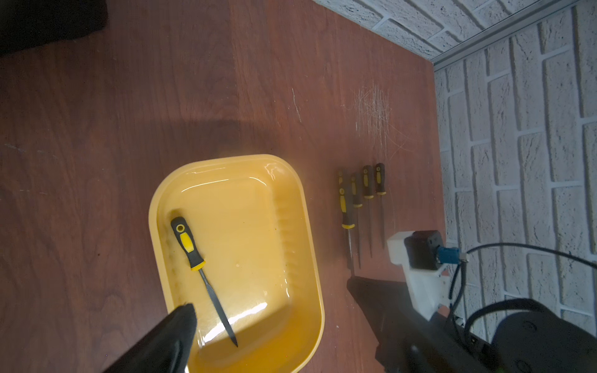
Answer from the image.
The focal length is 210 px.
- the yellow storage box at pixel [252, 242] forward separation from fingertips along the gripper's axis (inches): 6.7
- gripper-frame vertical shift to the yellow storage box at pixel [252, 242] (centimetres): down by 10.5
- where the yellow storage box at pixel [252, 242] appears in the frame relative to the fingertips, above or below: above
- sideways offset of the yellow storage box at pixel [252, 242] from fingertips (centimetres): left by 5.9
